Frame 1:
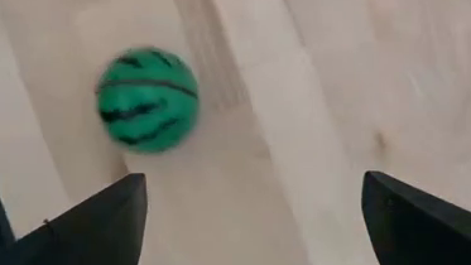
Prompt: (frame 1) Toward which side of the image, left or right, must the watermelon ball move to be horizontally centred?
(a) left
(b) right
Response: (b) right

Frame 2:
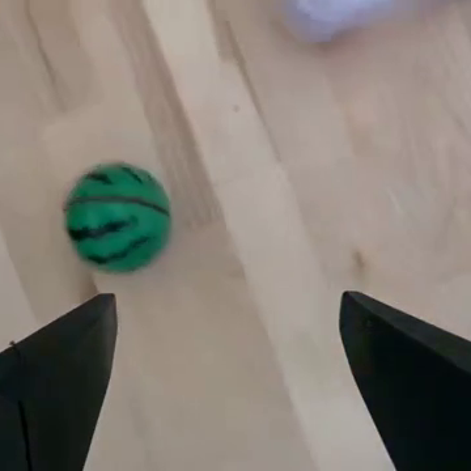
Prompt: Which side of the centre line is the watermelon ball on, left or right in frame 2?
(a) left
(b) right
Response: (a) left

